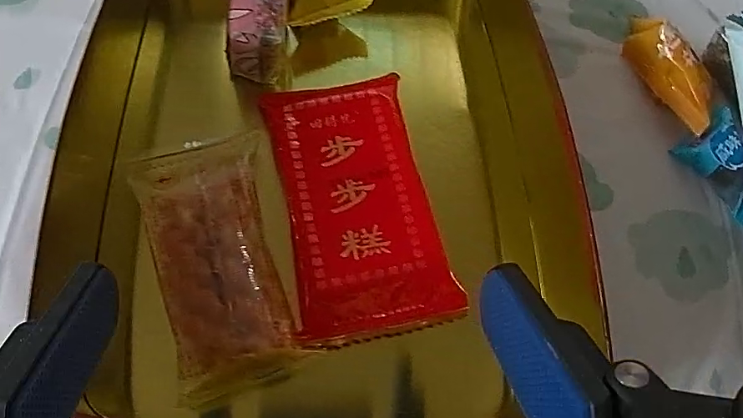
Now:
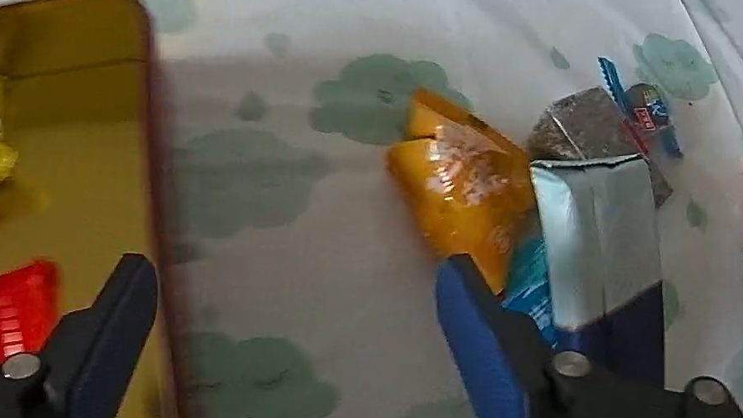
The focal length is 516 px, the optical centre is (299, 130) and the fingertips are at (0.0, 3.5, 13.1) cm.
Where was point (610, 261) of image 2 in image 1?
out of view
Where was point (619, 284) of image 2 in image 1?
out of view
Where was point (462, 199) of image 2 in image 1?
[682, 61]
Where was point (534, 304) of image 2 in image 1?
[724, 139]
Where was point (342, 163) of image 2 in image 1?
[594, 48]
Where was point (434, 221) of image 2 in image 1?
[661, 82]
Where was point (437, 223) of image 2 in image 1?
[664, 82]
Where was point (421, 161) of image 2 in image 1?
[653, 40]
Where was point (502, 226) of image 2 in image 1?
[704, 84]
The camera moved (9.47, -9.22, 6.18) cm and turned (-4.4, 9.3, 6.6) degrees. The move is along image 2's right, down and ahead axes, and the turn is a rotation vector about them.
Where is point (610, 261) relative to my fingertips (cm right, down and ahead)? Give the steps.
Same point in image 1: out of view, so can't triangulate
Depth ~ 13.7 cm
Right of the camera ~ 9.8 cm
Down from the camera ~ 4.1 cm
Offset = (right, down, depth) - fingertips = (9.8, 4.1, 13.7) - (0.0, 3.5, 13.1) = (9.8, 0.6, 0.6) cm
Is that point where the fingertips would close? no
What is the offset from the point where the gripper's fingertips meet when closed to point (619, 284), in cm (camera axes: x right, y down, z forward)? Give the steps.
Same point in image 1: out of view, so can't triangulate
Depth ~ 13.7 cm
Right of the camera ~ 10.3 cm
Down from the camera ~ 5.0 cm
Offset = (right, down, depth) - fingertips = (10.3, 5.0, 13.7) - (0.0, 3.5, 13.1) = (10.3, 1.5, 0.6) cm
Is that point where the fingertips would close? no
